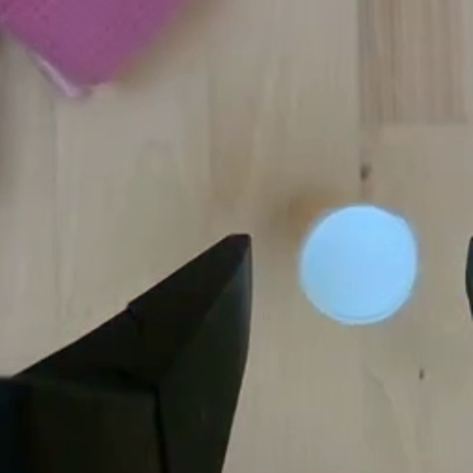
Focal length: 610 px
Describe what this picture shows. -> A close view of a pale wooden surface with a round, bluish-white object, part of a pinkish-purple item in the upper left corner, and black gripper fingers at the edges.
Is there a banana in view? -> No, there is no banana in view.
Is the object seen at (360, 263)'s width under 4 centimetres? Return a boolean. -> true
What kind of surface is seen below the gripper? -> Light-coloured wood
